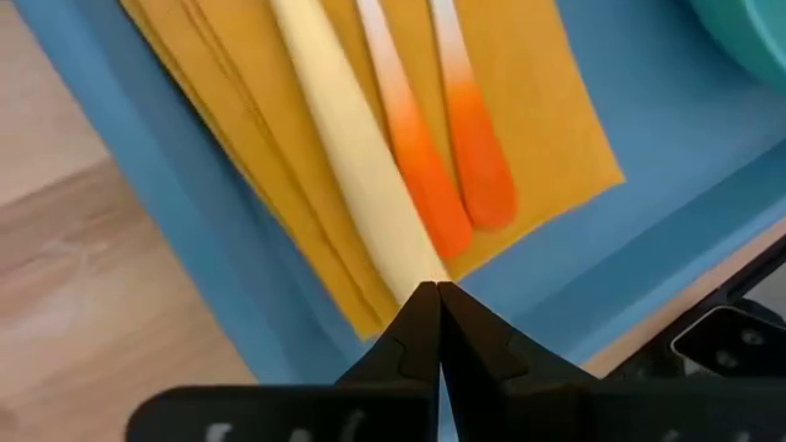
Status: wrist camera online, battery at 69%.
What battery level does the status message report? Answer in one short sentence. The battery is at 69%.
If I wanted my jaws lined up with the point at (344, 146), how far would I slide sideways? left by 25 millimetres
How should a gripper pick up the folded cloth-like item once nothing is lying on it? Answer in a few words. Pinch an edge and lift gently
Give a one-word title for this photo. Tableware
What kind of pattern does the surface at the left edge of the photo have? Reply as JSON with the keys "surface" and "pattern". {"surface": "table or floor", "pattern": "wood grain"}
